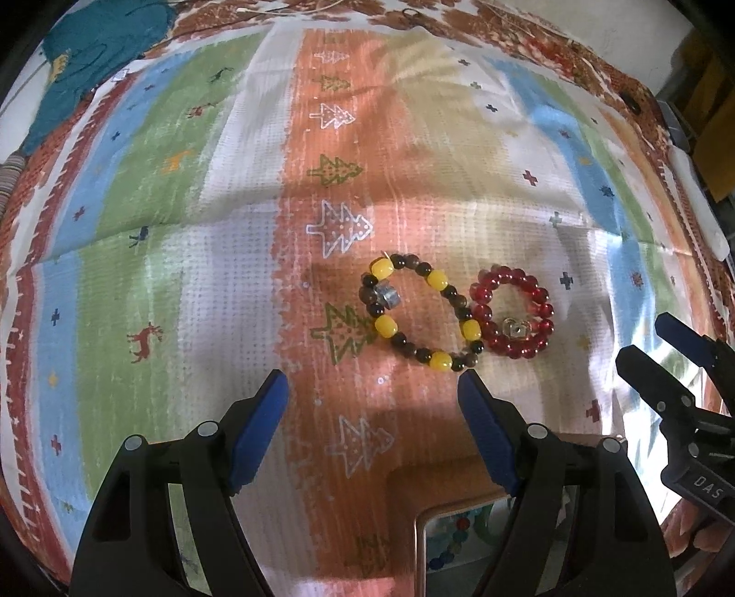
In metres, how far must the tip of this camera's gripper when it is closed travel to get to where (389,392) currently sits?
0.040

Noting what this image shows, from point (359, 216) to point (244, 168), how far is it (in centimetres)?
10.6

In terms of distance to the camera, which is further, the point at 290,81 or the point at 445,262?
the point at 290,81

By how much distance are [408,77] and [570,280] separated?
0.286 m

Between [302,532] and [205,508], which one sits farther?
[302,532]

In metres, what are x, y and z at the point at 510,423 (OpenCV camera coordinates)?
(0.044, 0.038, 0.076)

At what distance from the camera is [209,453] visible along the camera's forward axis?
2.41 inches

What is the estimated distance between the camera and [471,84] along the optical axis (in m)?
0.272

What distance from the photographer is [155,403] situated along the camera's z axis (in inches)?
5.17

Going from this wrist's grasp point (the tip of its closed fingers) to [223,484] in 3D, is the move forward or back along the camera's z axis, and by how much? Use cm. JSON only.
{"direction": "back", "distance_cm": 7.6}

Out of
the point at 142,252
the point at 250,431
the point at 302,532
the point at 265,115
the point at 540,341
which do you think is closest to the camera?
the point at 250,431

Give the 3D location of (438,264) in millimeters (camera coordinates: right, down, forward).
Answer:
(45, -27, 192)

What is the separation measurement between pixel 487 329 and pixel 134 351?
24.3 cm

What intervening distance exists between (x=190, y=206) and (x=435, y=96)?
27.4cm

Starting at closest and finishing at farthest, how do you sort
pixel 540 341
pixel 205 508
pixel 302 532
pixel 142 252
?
pixel 205 508, pixel 302 532, pixel 142 252, pixel 540 341

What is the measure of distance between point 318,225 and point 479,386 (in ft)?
0.450

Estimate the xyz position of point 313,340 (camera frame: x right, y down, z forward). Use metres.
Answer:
(-0.035, 0.022, 0.163)

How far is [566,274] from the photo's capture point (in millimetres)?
206

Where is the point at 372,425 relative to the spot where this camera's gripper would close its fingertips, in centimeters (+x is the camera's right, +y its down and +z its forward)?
(0.0, 3.8, 2.5)

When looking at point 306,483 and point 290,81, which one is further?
point 290,81

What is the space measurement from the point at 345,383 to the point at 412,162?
0.583 ft

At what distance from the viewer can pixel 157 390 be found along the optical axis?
0.134 metres

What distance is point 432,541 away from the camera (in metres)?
0.129

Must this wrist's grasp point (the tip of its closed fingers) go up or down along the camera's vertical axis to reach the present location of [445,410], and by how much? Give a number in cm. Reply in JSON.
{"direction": "down", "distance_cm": 3.3}

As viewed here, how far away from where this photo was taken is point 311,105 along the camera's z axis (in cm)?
21.8

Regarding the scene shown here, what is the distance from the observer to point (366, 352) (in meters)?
0.168

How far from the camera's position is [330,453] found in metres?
0.143
